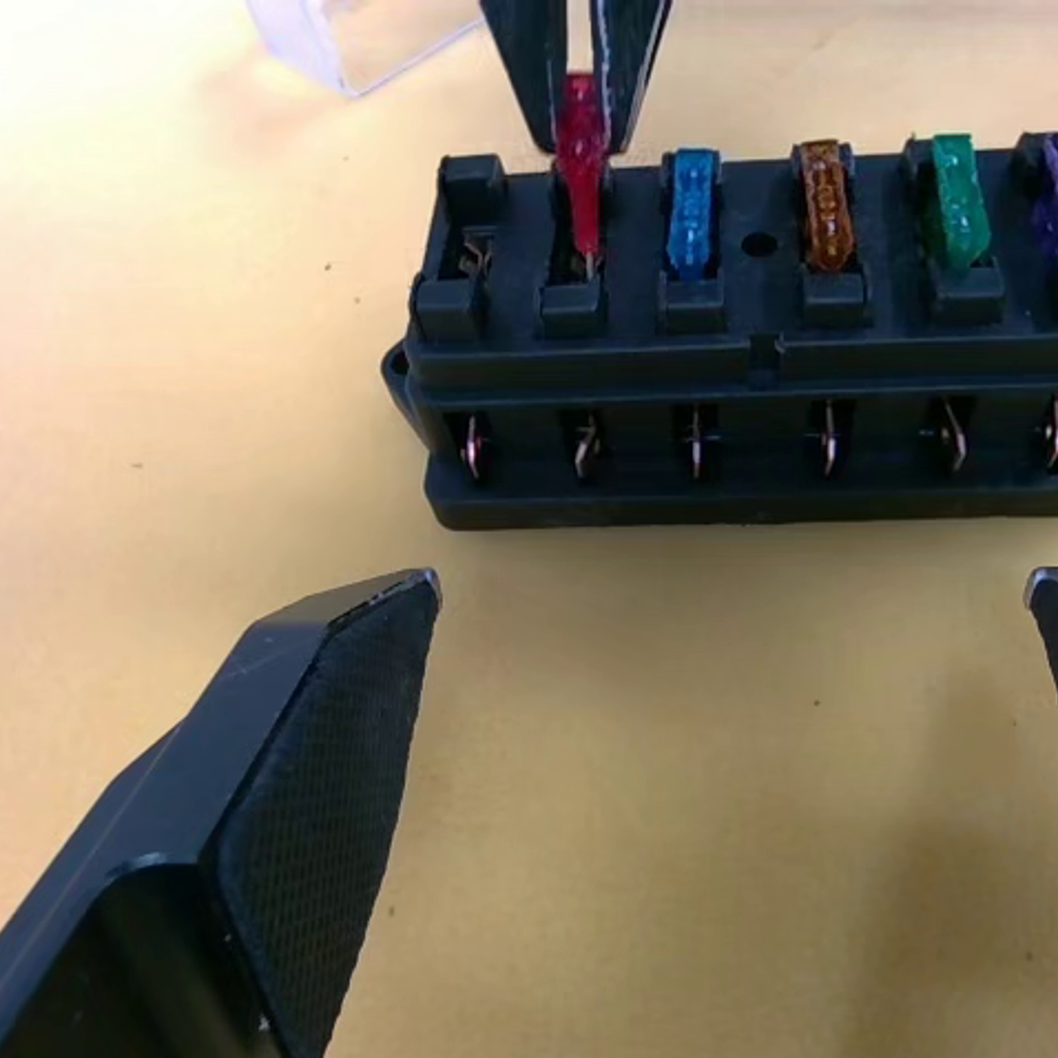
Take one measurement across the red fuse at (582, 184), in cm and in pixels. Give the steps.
Actual span ≈ 2.1 cm
Edge pixels: (582, 74), (582, 257)
Span in pixels = 257 - 74 = 183 px
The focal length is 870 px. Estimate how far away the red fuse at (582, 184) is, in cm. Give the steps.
Depth = focal length * actual span / span in pixels = 870 * 2.1 / 183 = 10.0 cm
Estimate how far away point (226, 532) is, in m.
0.131
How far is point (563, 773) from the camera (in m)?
0.106
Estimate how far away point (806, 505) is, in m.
0.118
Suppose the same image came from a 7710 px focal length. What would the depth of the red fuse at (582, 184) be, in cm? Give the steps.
Depth = focal length * actual span / span in pixels = 7710 * 2.1 / 183 = 88.5 cm
